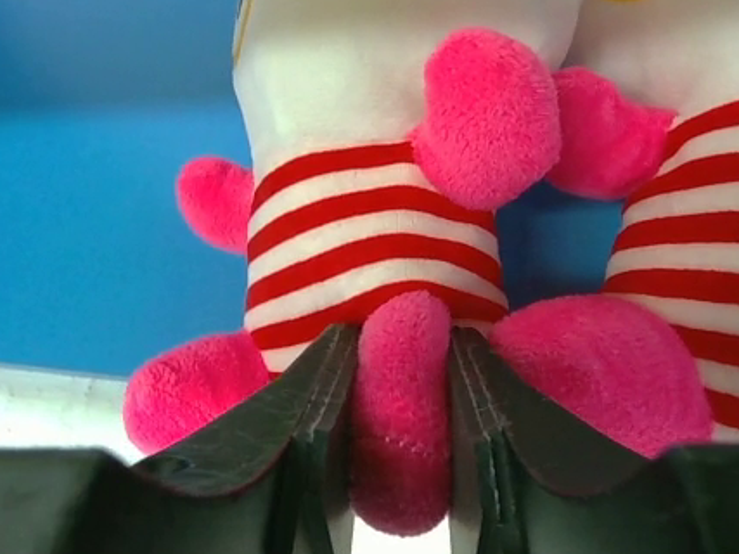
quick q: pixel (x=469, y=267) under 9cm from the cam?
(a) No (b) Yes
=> a
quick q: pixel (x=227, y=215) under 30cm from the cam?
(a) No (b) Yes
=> b
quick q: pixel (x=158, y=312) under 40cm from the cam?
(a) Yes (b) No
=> a
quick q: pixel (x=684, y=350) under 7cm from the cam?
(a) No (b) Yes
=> a
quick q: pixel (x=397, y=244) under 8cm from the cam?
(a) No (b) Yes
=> a
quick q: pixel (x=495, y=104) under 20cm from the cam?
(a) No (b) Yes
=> b
